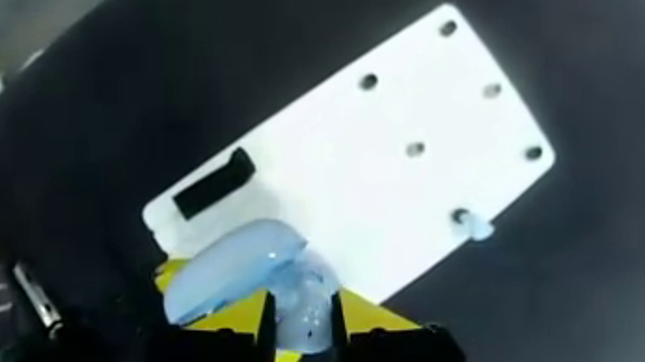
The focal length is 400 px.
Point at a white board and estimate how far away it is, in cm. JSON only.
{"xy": [364, 139], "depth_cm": 28.5}
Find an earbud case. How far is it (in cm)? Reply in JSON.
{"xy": [232, 271], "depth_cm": 10.2}
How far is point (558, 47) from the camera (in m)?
0.299
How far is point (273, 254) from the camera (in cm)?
10.4
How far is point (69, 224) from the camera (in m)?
0.283
